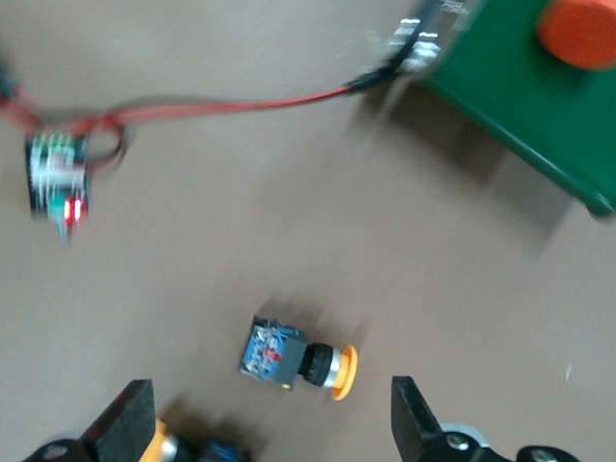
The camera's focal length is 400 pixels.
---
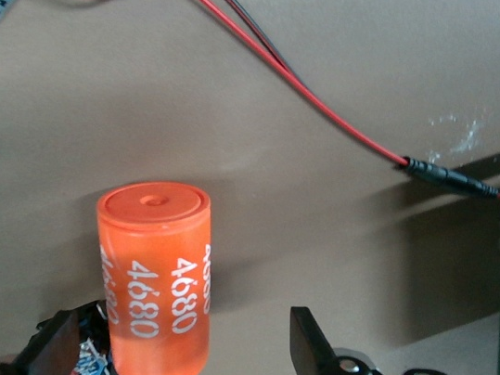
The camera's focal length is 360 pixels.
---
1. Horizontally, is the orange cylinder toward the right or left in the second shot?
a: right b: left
b
